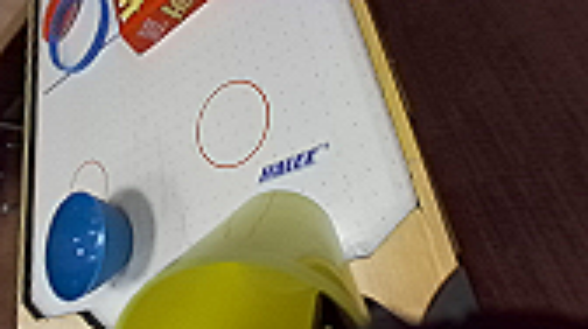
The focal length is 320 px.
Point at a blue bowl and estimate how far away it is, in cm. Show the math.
Pixel: (82, 246)
Opposite edges: (89, 194), (89, 292)
Span in the image = 292 - 194 = 98 px
Actual span ≈ 14.9 cm
Depth = focal length · actual span / span in the image = 320 · 14.9 / 98 = 48.7 cm
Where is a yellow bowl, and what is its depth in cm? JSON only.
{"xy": [246, 281], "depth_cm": 15.4}
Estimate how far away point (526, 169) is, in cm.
87.8
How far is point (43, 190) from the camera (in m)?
0.664
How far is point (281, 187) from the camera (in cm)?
36.8
